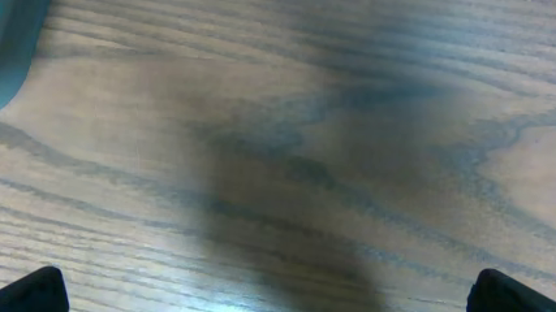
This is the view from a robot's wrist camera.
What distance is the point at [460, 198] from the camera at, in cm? 19.3
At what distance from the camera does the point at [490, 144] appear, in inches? 7.7
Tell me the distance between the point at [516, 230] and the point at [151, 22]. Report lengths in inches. 7.9
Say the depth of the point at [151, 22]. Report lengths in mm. 215
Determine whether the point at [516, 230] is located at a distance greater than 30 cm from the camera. No.
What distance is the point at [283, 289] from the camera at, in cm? 19.2
